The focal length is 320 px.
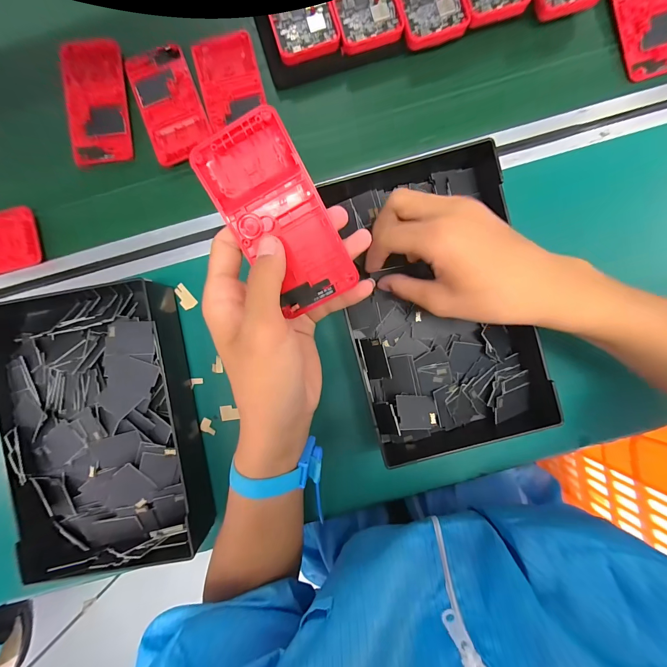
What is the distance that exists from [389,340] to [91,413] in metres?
0.279

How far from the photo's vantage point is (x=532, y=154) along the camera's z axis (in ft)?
1.093

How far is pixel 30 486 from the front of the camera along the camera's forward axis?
0.953ft

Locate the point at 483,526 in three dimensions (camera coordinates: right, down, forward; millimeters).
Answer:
(128, 164, 275)

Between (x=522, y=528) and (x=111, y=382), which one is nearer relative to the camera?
(x=522, y=528)

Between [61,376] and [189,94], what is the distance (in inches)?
12.13

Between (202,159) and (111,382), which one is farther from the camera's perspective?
(111,382)

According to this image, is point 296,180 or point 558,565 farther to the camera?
point 558,565

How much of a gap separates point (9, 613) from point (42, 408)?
65.6cm

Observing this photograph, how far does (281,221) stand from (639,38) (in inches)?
16.55

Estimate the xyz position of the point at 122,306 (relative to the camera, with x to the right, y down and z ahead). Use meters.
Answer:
(-0.205, -0.027, 0.313)

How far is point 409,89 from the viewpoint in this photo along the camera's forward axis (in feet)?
1.102

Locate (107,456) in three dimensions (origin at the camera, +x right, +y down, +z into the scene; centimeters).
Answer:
(-20.4, 11.1, 29.1)

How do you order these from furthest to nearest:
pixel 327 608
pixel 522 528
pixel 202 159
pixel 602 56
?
pixel 602 56 → pixel 522 528 → pixel 327 608 → pixel 202 159

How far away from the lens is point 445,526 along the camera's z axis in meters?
0.278

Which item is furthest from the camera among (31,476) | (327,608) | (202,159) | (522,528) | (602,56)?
(602,56)

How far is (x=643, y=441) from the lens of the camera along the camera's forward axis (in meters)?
0.428

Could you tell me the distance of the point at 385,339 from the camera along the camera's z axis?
31.4 cm

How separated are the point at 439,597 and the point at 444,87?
0.454m

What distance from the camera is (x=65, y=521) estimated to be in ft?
0.999

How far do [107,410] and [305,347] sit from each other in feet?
0.642

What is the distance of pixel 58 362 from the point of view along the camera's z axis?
289 millimetres

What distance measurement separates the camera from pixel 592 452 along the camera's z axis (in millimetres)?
513
